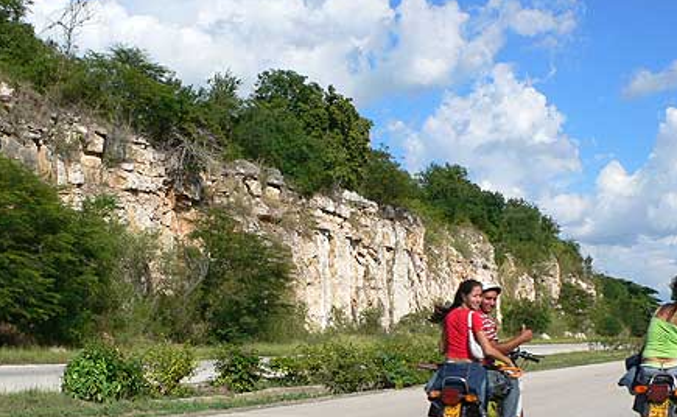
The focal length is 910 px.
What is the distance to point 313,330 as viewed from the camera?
52.0 metres

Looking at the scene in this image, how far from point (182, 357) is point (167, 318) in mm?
26334

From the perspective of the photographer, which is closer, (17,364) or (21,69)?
(17,364)

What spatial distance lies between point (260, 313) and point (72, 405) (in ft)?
101

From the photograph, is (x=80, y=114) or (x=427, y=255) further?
(x=427, y=255)

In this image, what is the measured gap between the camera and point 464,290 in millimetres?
9474

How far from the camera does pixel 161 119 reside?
4975 cm

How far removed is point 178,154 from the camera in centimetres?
4905

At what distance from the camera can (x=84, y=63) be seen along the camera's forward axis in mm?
47941

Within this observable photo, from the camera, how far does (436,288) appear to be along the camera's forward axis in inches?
2892

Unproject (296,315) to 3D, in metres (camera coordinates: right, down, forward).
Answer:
(-2.27, 5.75, 49.06)

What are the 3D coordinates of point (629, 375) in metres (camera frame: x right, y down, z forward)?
(2.80, 1.61, 8.85)

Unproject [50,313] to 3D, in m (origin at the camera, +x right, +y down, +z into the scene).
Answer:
(-10.66, 3.89, 33.39)

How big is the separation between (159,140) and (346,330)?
16.0 meters

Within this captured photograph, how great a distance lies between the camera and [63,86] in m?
45.1

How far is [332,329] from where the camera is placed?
5422 centimetres

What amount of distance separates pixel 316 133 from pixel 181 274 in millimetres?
21099

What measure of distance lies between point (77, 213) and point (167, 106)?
545 inches

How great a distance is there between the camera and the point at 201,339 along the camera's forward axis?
4419 cm

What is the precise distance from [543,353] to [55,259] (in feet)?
88.1

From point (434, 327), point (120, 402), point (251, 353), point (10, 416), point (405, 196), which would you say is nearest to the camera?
point (10, 416)

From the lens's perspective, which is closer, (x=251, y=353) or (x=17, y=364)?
(x=251, y=353)

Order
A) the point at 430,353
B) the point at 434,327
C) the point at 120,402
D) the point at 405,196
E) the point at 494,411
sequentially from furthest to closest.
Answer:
the point at 405,196
the point at 434,327
the point at 430,353
the point at 120,402
the point at 494,411
